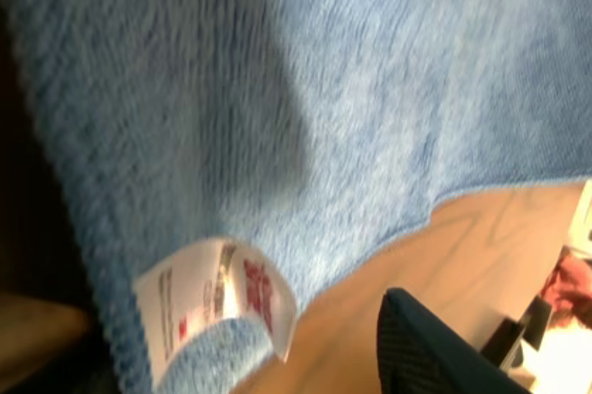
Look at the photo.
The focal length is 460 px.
- In comparison with the blue cloth at (329, 58), is the white tag at (216, 283) positioned left or right in the photo?
- Left
- Which vertical direction in the frame gets the blue cloth at (329, 58) over to the white tag at (216, 283)?
- Down
- Advancing 0.63in: do the gripper fingertips stop short of the blue cloth at (329, 58)?
- Yes
